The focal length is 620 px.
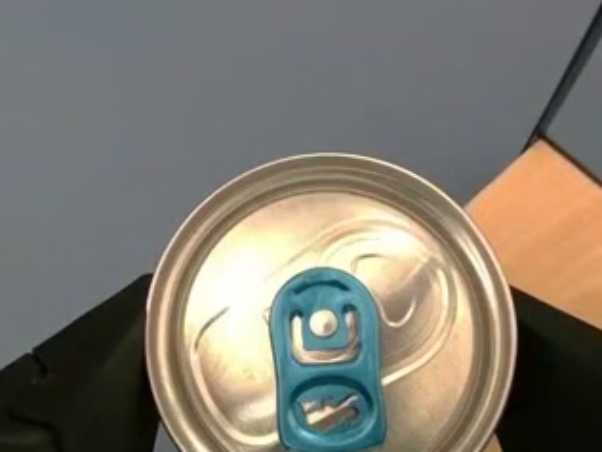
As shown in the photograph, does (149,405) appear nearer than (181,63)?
Yes

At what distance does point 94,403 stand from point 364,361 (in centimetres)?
3.5

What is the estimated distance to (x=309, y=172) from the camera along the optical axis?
0.09 meters

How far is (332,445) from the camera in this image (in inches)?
3.18

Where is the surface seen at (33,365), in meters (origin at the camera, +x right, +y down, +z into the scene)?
(-0.032, 0.016, 0.071)

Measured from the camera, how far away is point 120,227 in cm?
30.6

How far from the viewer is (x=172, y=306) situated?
0.288 ft

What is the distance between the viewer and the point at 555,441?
84mm

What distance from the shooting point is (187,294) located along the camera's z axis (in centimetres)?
8.9

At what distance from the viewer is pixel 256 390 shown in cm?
8.5

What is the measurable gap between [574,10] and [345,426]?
30.1 cm

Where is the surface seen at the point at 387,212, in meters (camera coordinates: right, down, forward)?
(0.013, -0.002, 0.092)

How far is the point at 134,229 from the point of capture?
30.4 centimetres

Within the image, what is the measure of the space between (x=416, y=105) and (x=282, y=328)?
243 mm

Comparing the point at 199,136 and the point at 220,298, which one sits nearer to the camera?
the point at 220,298

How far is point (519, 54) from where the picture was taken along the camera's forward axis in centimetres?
31.3

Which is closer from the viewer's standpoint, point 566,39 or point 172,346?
point 172,346

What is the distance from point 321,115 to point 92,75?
0.14 meters

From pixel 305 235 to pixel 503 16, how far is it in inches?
10.88

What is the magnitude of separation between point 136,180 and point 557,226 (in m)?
0.20

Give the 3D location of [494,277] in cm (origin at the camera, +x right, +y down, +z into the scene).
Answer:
(2.7, 0.7, 8.9)
